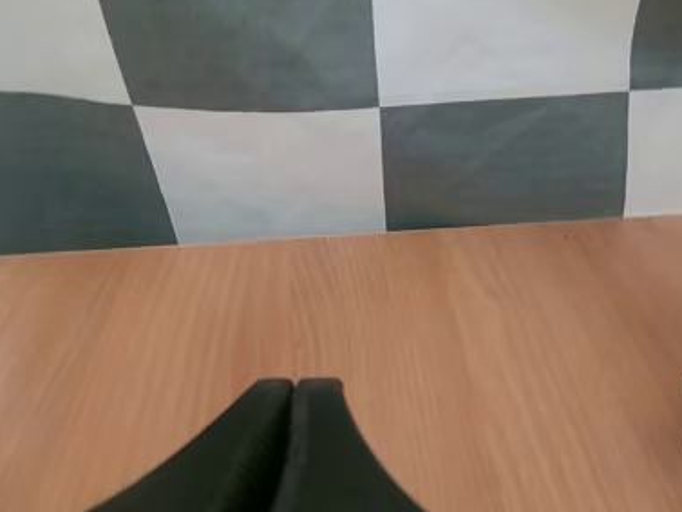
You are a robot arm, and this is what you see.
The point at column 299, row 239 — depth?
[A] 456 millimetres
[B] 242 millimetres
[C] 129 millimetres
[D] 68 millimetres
A
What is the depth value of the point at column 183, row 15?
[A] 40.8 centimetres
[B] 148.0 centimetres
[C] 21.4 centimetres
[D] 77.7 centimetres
A
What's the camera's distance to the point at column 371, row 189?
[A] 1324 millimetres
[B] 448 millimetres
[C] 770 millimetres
B
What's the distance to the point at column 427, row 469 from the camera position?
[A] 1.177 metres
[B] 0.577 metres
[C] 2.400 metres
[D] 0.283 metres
D
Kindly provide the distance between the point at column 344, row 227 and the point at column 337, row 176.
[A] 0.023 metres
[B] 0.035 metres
B
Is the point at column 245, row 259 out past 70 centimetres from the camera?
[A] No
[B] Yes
A
